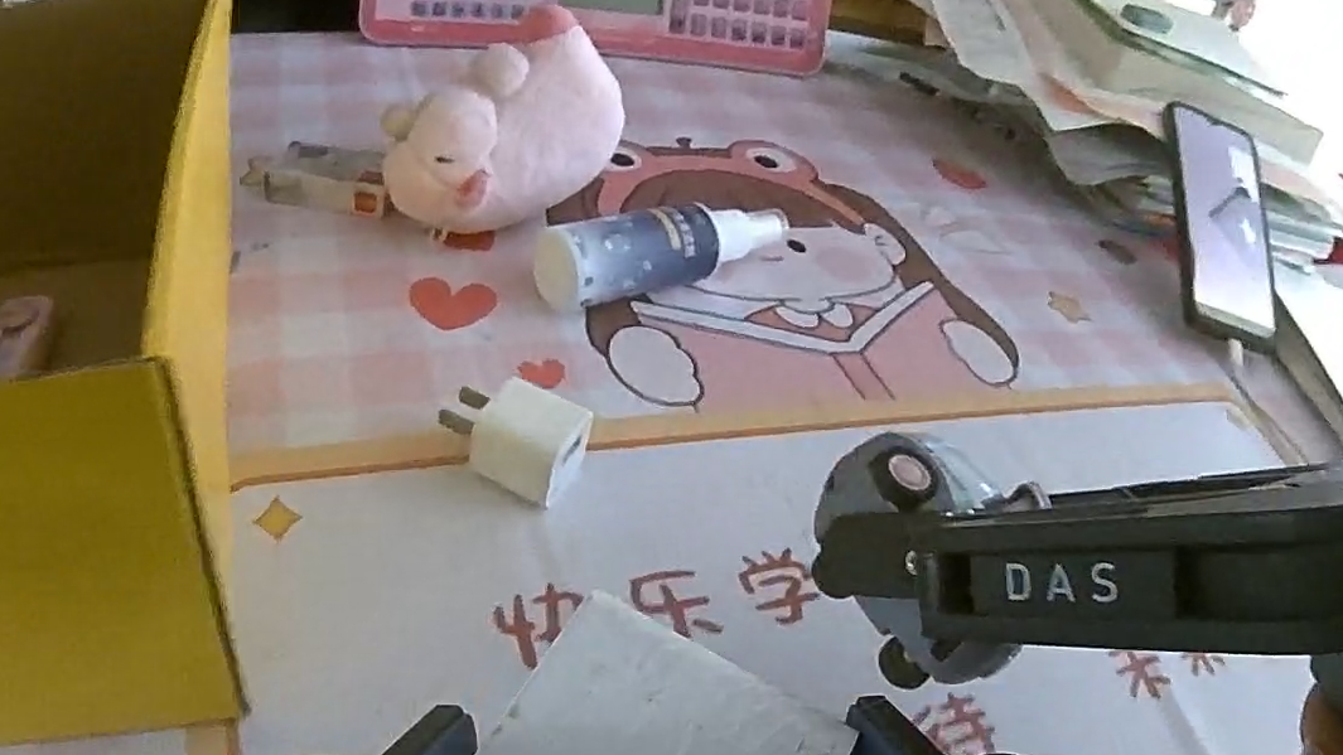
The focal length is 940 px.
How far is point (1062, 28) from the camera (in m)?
0.562
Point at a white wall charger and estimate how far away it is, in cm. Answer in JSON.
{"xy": [526, 434], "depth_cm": 27.9}
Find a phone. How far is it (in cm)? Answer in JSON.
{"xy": [1220, 194], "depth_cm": 49.9}
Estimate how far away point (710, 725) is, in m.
0.129
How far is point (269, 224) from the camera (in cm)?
36.2
